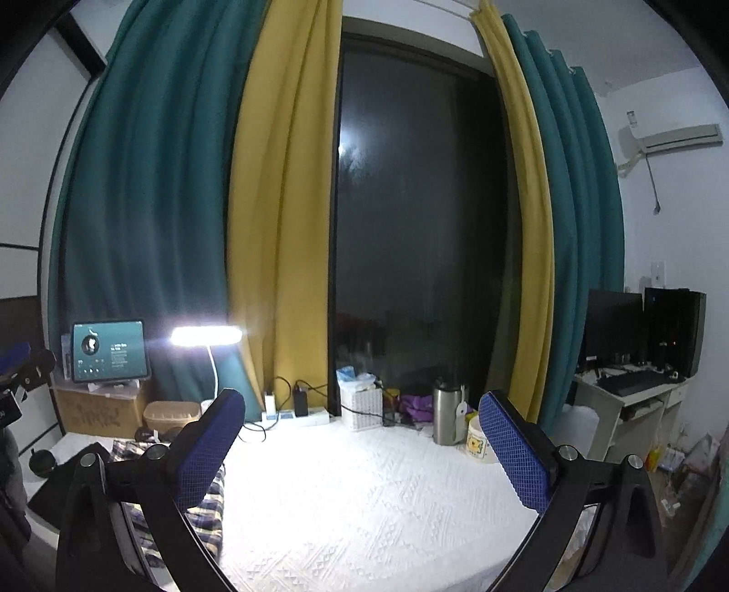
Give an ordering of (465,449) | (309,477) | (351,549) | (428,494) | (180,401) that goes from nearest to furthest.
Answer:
(351,549) → (428,494) → (309,477) → (465,449) → (180,401)

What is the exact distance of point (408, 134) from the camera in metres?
0.83

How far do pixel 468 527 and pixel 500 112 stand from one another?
1.38 m

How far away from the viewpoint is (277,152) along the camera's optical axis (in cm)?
61.9

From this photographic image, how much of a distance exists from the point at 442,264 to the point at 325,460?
68.9 centimetres

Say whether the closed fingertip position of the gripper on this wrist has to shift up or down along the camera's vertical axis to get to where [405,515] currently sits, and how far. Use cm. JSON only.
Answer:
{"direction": "down", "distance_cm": 31.1}

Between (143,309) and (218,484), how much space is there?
50.8 cm

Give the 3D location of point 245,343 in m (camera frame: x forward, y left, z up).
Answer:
(0.644, 0.284, -0.076)

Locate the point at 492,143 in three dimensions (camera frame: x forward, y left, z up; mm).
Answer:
(894, -523, 678)

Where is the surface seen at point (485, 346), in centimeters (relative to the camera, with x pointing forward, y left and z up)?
(91.5, -43.4, -12.1)

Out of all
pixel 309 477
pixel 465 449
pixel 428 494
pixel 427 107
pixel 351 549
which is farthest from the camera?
pixel 427 107

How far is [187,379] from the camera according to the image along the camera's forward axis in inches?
25.53

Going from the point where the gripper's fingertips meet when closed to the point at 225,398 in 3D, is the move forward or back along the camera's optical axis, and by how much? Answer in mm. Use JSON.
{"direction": "back", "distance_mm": 34}

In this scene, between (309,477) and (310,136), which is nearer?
(309,477)

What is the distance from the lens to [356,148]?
0.79 meters

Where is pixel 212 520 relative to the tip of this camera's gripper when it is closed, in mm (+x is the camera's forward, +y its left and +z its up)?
(183, 244, -301)

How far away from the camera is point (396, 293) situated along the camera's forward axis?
87.0 cm

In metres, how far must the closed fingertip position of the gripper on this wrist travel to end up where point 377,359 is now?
0.75

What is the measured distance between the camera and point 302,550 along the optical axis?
0.30 metres

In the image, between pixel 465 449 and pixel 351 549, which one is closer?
pixel 351 549

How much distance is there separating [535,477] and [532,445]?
11 mm

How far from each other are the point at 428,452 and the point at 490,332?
1.681 ft

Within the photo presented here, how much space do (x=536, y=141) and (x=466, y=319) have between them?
68.0 centimetres

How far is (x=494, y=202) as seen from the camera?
2.975ft

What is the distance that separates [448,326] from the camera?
3.018 feet

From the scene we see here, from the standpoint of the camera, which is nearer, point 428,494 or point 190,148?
point 428,494

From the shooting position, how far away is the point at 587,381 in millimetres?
899
